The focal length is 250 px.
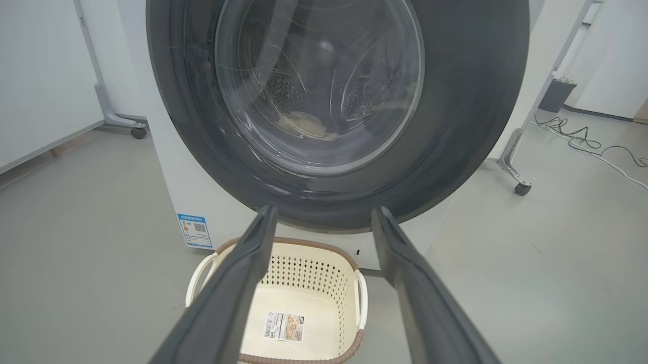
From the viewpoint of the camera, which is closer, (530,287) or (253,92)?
(253,92)

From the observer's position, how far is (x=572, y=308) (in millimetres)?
597

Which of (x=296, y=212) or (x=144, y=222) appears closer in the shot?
(x=296, y=212)

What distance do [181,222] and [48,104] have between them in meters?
0.841

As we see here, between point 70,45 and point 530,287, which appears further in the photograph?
point 70,45

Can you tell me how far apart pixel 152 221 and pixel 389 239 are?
2.744ft

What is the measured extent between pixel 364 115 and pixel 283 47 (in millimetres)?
172

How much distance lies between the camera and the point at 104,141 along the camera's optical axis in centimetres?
109.9

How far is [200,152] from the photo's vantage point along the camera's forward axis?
42.1cm

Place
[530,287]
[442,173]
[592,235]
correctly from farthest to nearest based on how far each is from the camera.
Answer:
[592,235] → [530,287] → [442,173]

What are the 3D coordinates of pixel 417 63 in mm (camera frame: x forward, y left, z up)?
(345, -135, 159)

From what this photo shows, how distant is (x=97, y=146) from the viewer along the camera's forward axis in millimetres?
1058

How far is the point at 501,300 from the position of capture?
1.983ft

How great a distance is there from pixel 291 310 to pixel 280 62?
49.7 cm

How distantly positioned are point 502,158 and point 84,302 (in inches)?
59.90

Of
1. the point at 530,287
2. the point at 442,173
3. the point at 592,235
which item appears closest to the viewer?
the point at 442,173

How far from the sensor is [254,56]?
399 mm

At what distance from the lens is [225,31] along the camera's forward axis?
1.199 feet

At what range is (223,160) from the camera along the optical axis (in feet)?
1.409

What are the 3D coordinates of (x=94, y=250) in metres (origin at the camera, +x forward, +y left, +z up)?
(0.623, 0.590, -0.193)

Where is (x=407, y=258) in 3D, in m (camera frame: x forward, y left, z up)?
(0.075, -0.026, -0.025)

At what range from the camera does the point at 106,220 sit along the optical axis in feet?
2.332

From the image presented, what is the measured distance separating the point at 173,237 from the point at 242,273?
731 millimetres
